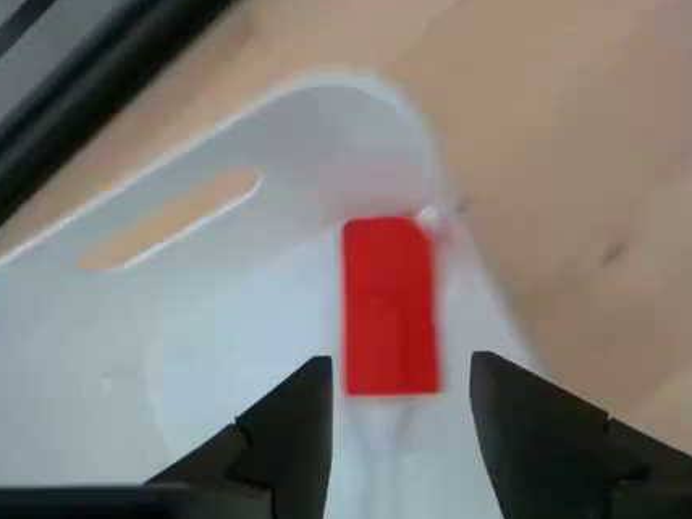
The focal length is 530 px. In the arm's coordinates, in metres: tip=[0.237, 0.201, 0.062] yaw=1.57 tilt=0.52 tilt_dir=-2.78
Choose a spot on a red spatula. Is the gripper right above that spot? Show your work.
Red spatula: at (392, 304)
Going straight down, the gripper lands at: (420, 364)
Gap right in the picture ≈ -0.009 m
Gap up in the picture ≈ 0.021 m
Picture right, in the arm's axes = (cos(yaw), sin(yaw)) = (cos(1.57), sin(1.57)) = (0.001, 1.000)
Picture up, in the arm's axes = (-sin(yaw), cos(yaw)) = (-1.000, 0.001)
Move = gap right · picture right + gap up · picture up = -0.009 · (0.001, 1.000) + 0.021 · (-1.000, 0.001) = (-0.021, -0.009) m
New position = tip + move = (0.237, 0.201) + (-0.021, -0.009) = (0.216, 0.192) m
Distance to move = √((-0.021)² + (-0.009)²) = 0.023 m
Lined up (within 0.02 m)? 0.023 ≥ 0.02, so no
